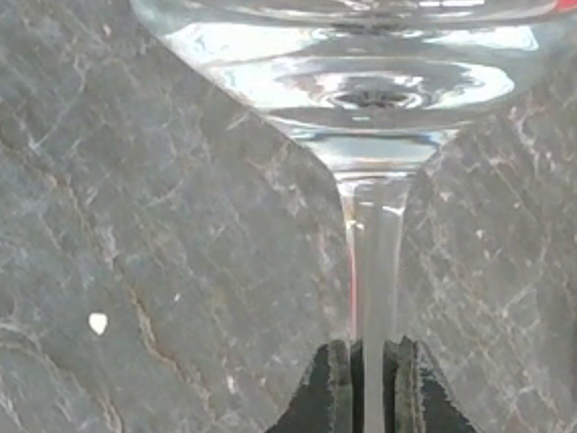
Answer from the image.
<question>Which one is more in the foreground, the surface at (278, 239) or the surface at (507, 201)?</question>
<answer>the surface at (278, 239)</answer>
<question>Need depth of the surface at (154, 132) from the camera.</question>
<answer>34.4 centimetres</answer>
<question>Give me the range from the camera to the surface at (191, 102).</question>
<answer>35.5 centimetres</answer>
